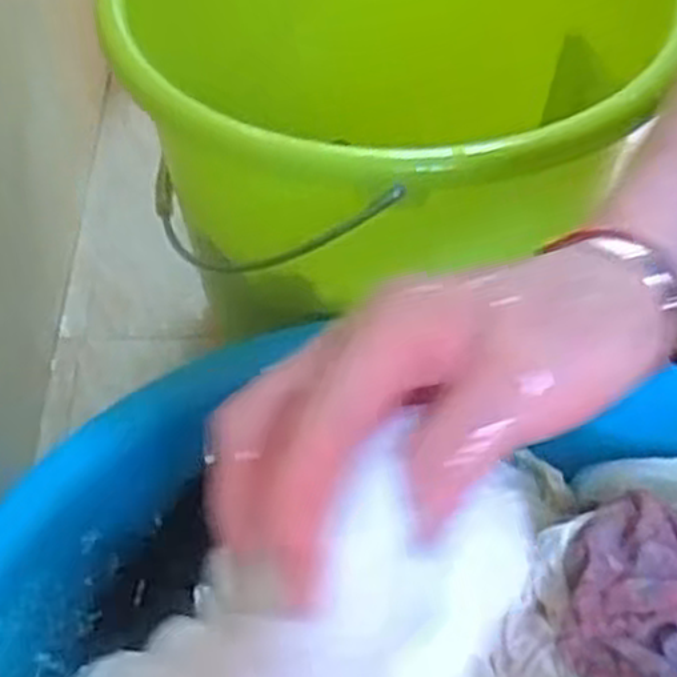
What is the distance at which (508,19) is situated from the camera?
66.5 cm

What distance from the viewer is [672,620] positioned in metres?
0.44

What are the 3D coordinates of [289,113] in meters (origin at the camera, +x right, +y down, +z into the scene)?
(-0.032, -0.148, 0.672)

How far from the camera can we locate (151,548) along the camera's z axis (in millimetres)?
554

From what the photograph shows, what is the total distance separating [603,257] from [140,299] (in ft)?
1.80

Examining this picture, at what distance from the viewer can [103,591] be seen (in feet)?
1.75

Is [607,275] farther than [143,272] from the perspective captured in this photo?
No

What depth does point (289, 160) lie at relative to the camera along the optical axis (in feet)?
1.57

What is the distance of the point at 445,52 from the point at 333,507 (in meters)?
0.47

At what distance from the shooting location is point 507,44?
67.4cm

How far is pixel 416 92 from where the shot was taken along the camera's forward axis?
683 mm

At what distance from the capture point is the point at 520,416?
0.27 m

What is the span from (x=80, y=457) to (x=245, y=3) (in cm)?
29.4

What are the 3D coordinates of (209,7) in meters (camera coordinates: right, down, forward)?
(-0.079, -0.203, 0.617)

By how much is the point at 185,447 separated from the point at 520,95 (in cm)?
32.9

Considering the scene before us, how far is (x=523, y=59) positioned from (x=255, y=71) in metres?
0.18

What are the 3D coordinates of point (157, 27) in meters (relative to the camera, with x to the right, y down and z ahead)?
(-0.110, -0.191, 0.614)

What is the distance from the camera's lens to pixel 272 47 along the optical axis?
0.64m

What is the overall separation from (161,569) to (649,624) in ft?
0.80
